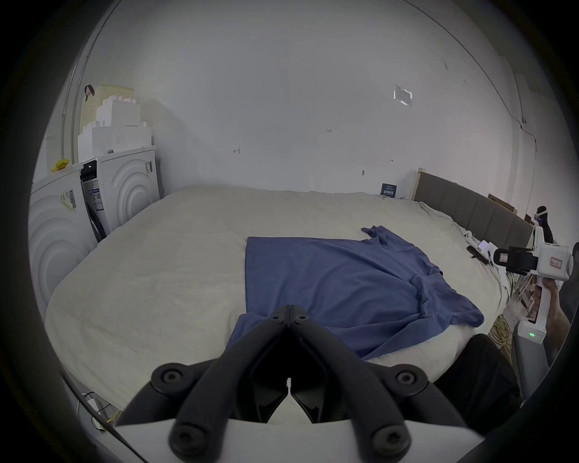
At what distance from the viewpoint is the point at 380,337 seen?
0.842ft

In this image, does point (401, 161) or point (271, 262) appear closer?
point (271, 262)

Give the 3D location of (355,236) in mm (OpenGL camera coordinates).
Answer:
(248, -18, -615)

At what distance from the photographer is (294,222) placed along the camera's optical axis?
67.0 centimetres

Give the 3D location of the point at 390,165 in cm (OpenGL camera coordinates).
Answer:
(86.7, 57.9, -124.9)

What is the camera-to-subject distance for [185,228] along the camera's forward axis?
55.5cm

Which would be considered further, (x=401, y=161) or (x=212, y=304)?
(x=401, y=161)

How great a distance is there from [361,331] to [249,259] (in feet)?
1.05

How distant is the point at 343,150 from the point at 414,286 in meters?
1.10

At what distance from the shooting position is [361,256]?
0.48 meters

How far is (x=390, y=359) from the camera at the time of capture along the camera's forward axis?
215mm

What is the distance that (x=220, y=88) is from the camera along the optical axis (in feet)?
2.74

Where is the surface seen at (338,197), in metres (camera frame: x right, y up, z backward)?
(0.322, 0.232, -1.098)

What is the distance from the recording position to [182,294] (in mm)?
313

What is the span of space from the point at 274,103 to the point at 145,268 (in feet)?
3.85

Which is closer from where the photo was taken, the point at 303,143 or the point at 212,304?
the point at 212,304

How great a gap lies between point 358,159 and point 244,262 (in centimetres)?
120.5

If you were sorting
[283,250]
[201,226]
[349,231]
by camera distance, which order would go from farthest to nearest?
[349,231] > [201,226] > [283,250]

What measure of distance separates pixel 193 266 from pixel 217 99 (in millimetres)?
1133

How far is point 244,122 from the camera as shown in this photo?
0.99 metres

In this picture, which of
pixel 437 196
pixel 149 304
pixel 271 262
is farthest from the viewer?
pixel 437 196

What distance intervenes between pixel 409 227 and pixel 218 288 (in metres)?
0.90

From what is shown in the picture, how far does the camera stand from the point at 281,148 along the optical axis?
110.6 centimetres
